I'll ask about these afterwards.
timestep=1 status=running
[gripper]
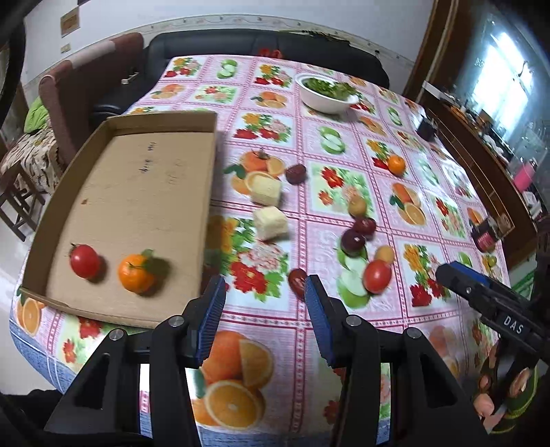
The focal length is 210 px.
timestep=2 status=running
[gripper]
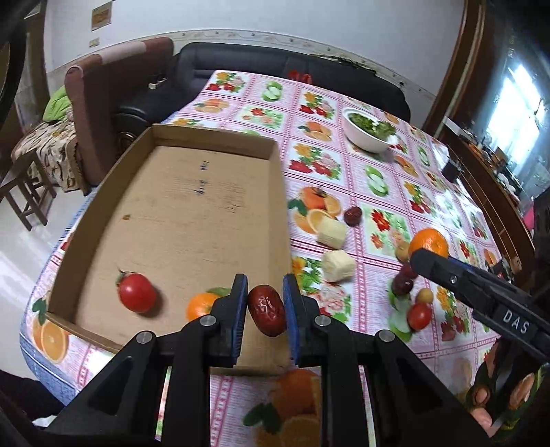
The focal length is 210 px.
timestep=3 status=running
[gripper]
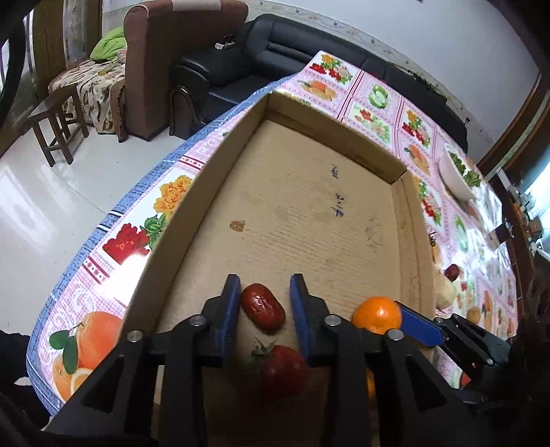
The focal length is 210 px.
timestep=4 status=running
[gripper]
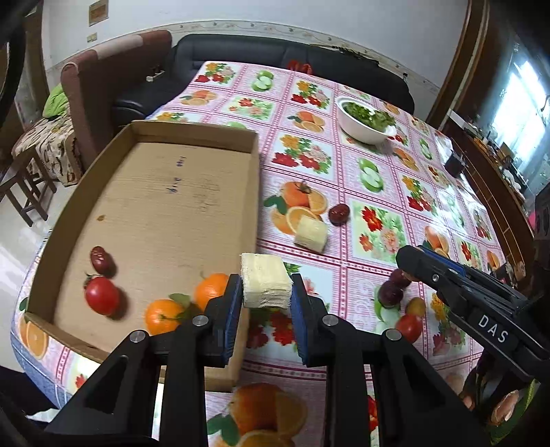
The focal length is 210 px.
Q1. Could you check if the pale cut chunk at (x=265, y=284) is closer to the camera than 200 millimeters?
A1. yes

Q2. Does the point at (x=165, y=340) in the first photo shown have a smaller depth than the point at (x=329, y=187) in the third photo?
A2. yes

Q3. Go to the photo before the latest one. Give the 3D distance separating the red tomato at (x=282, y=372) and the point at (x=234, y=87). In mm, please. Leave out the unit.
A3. 1271

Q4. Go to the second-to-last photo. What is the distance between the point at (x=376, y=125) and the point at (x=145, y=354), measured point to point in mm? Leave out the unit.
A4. 456

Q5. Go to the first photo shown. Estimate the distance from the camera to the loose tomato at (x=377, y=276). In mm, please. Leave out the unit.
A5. 185

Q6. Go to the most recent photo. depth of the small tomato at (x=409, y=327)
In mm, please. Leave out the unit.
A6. 159

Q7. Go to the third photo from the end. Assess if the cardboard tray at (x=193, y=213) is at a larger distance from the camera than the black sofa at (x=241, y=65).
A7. no

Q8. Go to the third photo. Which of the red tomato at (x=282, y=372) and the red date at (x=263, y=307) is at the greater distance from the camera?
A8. red date

